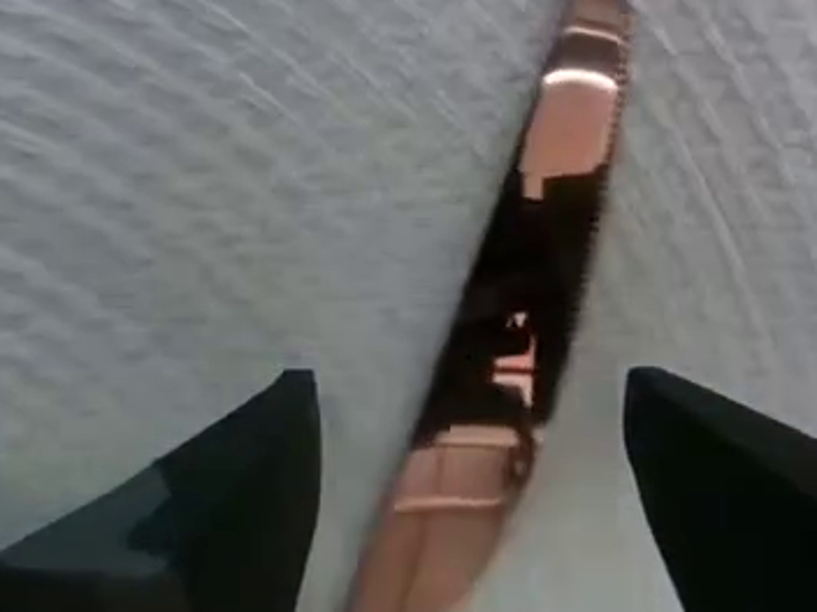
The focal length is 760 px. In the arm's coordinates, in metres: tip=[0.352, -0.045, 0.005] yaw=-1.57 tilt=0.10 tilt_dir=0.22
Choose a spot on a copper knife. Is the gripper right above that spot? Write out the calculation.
Copper knife: at (530, 304)
Where the gripper would land: (500, 387)
Offset right in the picture ≈ 0.004 m
Offset up in the picture ≈ 0.013 m
Picture right, in the arm's axes = (cos(yaw), sin(yaw)) = (cos(-1.57), sin(-1.57)) = (0.001, -1.000)
Picture up, in the arm's axes = (-sin(yaw), cos(yaw)) = (1.000, 0.001)
Move = offset right * picture right + offset up * picture up = 0.004 * (0.001, -1.000) + 0.013 * (1.000, 0.001) = (0.013, -0.004) m
New position = tip + move = (0.352, -0.045) + (0.013, -0.004) = (0.365, -0.049) m
Length of the move = sqrt(0.013^2 + (-0.004)^2) = 0.014 m
Lined up (within 0.02 m)? 0.014 < 0.02, so yes
